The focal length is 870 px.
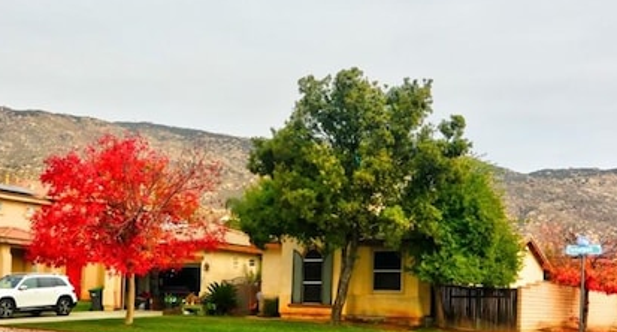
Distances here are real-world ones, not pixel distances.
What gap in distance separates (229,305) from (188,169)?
9.74 metres

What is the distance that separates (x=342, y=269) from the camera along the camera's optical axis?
103ft

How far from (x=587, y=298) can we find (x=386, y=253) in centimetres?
1003

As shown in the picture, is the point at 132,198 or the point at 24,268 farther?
the point at 24,268

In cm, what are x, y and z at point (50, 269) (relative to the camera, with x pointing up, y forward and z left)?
(-554, 4614, 1379)

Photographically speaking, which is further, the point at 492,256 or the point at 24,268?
the point at 24,268

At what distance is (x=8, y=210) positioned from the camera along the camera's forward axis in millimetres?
49499

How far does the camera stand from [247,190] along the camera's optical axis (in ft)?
113

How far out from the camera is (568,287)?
3627 centimetres

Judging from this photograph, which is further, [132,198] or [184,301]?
[184,301]

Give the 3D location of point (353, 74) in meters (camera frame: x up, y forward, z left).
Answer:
(3.20, 30.59, -1.56)

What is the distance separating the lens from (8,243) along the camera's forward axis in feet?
143

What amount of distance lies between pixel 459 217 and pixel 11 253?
25.0 meters

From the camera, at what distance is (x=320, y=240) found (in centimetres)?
3152

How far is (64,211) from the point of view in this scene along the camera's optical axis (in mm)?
27840

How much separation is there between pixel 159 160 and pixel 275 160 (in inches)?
180

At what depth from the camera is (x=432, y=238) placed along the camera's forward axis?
3081cm

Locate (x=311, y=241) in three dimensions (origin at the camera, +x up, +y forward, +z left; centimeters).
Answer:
(-277, 3201, -11)

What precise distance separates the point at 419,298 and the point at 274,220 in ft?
21.2

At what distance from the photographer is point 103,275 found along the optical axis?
154 ft

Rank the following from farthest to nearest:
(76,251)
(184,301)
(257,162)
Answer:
(184,301)
(257,162)
(76,251)

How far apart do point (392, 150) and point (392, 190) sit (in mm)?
1391

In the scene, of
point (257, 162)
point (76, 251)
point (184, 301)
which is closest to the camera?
point (76, 251)
